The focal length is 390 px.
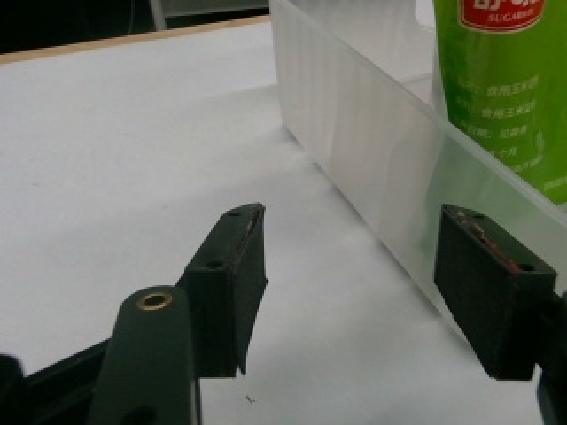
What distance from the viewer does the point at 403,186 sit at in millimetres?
167

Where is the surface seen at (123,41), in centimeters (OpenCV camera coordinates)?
(-15.4, -16.6, 38.4)

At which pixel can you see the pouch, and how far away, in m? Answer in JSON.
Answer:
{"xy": [548, 91], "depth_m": 0.120}

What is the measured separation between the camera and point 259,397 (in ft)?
0.513

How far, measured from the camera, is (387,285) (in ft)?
0.627

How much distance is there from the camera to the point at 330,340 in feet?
0.564

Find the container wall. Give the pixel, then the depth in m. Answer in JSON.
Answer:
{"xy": [355, 133], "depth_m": 0.192}

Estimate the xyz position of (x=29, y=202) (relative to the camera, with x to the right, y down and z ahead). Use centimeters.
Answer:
(-14.6, -0.6, 23.3)

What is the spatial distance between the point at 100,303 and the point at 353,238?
131 mm

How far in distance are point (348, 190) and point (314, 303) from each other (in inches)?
2.78

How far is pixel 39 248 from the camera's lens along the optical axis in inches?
8.27

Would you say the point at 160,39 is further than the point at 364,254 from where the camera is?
Yes

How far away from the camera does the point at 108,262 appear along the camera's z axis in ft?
0.666

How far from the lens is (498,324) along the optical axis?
0.071 metres

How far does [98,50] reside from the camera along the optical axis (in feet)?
1.210

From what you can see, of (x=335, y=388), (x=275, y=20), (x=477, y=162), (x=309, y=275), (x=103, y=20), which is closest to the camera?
(x=477, y=162)

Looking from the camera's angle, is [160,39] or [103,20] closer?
[160,39]

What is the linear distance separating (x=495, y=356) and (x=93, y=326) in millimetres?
167

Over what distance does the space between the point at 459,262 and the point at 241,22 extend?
16.21 inches
